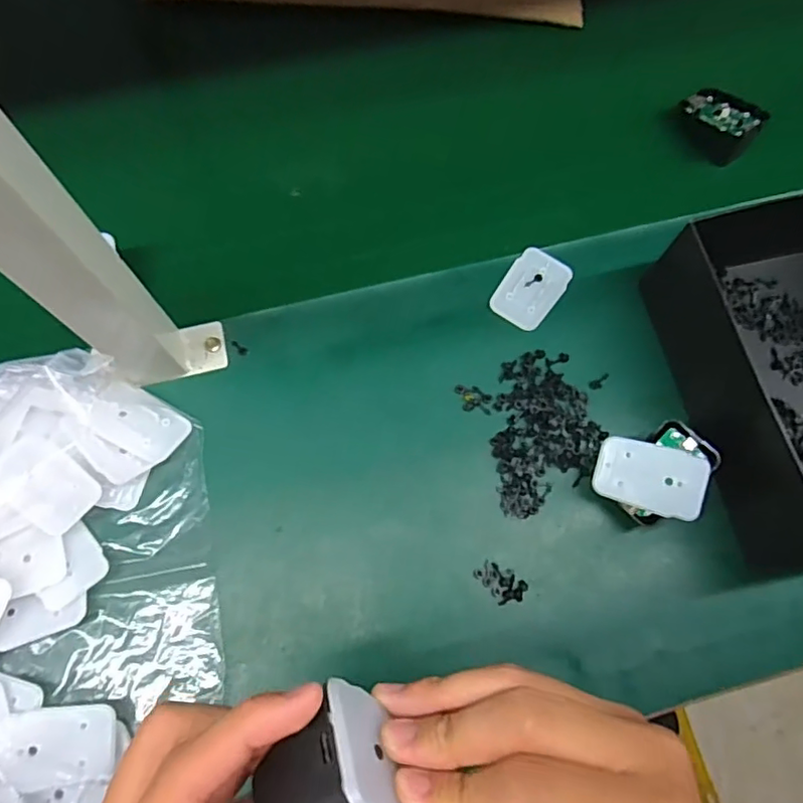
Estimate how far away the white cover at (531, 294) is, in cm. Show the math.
Endpoints: (552, 256), (510, 323)
Physical size ~ 6.3 cm
Size in the image = sqrt((552 - 510)**2 + (323 - 256)**2) = 79 px
Focal length ~ 580 px
Depth = focal length * physical size / size in the image = 580 * 6.3 / 79 = 46.3 cm
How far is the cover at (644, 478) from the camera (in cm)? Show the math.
Endpoints: (594, 466), (706, 491)
Physical size ~ 7.7 cm
Size in the image = sqrt((706 - 594)**2 + (491 - 466)**2) = 115 px
Depth = focal length * physical size / size in the image = 580 * 7.7 / 115 = 38.8 cm
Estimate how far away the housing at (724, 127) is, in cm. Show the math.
Endpoints: (688, 95), (749, 146)
Physical size ~ 7.0 cm
Size in the image = sqrt((749 - 688)**2 + (146 - 95)**2) = 80 px
Depth = focal length * physical size / size in the image = 580 * 7.0 / 80 = 50.8 cm
